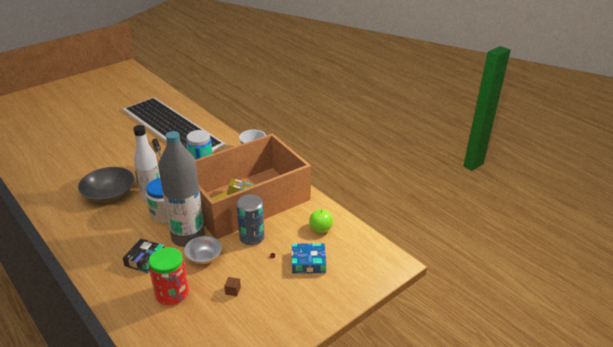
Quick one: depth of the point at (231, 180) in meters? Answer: Its depth is about 1.56 m.
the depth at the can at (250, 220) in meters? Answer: 1.38 m or so.
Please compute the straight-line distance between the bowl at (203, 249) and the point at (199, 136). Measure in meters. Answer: Close to 0.34 m.
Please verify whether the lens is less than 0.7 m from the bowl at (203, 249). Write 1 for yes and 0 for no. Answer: 0
